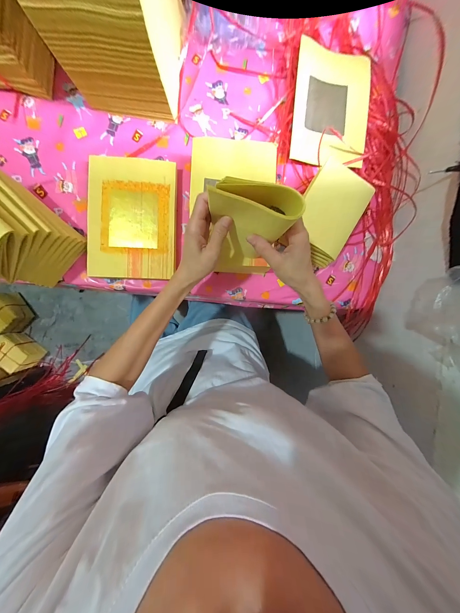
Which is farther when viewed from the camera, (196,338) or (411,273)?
(196,338)

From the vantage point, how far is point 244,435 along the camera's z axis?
0.248m

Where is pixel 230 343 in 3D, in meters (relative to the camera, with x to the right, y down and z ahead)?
(0.002, 0.101, 0.565)

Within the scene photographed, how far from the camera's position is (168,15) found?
38.4 centimetres

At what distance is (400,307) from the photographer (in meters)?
0.419

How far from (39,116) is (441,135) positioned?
753 millimetres

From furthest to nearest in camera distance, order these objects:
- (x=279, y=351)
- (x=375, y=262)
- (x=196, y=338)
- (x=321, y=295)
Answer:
(x=279, y=351) → (x=196, y=338) → (x=375, y=262) → (x=321, y=295)

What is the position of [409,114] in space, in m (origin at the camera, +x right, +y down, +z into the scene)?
(0.381, -0.408, 0.442)

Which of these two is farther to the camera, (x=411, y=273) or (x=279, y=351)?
(x=279, y=351)

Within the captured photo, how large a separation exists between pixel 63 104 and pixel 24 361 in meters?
1.151

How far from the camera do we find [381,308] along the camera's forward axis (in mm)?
460

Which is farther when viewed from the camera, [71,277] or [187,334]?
[187,334]

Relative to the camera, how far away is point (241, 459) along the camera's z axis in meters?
0.212

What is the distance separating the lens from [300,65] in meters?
0.413

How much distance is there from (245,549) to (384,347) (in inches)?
17.52

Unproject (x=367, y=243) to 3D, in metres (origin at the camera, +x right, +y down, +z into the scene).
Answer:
(0.296, -0.136, 0.449)

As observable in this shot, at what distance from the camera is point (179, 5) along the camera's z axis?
1.312 feet

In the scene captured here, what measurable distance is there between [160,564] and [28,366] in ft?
4.409

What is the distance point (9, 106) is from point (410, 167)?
786 mm

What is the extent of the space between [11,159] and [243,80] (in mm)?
488

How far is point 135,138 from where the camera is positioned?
42.2 centimetres

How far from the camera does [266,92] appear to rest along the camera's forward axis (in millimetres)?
440

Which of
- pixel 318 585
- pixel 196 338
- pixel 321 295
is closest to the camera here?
pixel 318 585
